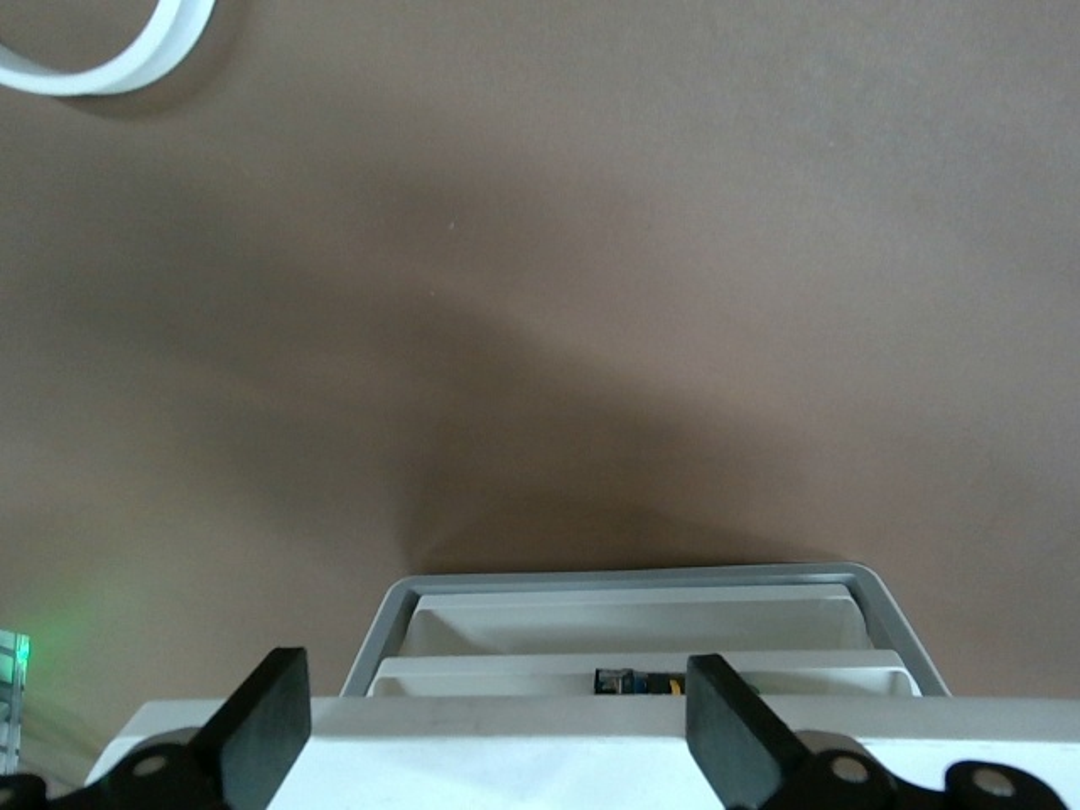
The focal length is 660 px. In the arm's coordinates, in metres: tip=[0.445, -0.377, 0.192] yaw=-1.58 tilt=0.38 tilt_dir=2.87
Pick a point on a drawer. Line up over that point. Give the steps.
Drawer: pixel (642, 616)
Going straight down, the gripper lands at: (562, 366)
Error right in the picture ≈ 0.046 m
Error up in the picture ≈ -0.134 m
Picture right, in the arm's axes = (cos(yaw), sin(yaw)) = (cos(-1.58), sin(-1.58)) = (-0.009, -1.000)
Picture up, in the arm's axes = (-sin(yaw), cos(yaw)) = (1.000, -0.009)
Move = error right × picture right + error up × picture up = 0.046 × (-0.009, -1.000) + (-0.134) × (1.000, -0.009) = (-0.134, -0.045) m
Goal = tip + move = (0.445, -0.377) + (-0.134, -0.045) = (0.311, -0.422) m
Length of the move = √((-0.134)² + (-0.045)²) = 0.141 m
Lined up before moving (within 0.02 m)? 0.141 ≥ 0.02, so no
